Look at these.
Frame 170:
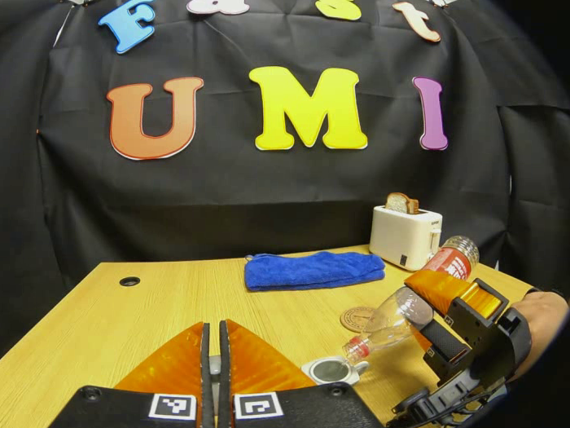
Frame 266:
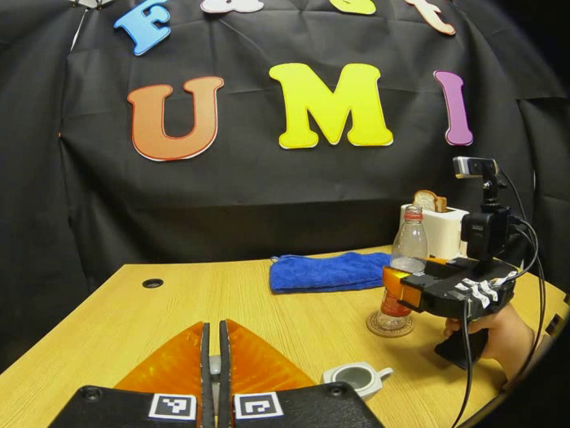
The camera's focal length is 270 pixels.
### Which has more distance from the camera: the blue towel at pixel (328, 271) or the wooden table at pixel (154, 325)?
The blue towel

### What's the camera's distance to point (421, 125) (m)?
0.695 meters

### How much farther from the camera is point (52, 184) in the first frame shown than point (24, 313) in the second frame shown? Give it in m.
0.159 meters

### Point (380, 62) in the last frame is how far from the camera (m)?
0.671 meters

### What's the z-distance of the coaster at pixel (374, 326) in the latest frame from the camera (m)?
0.383 meters

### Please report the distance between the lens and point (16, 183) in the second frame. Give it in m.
0.409 meters

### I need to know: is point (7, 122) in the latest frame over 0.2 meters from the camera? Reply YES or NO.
YES

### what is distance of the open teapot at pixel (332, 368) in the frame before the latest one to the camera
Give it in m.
0.240 meters

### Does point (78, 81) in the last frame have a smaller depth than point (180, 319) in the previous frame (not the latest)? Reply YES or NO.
NO

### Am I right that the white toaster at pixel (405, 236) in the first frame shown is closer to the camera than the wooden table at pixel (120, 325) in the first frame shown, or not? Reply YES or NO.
NO

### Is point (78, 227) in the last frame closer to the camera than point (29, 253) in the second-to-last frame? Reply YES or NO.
NO

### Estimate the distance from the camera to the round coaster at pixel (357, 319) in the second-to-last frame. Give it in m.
0.422 meters

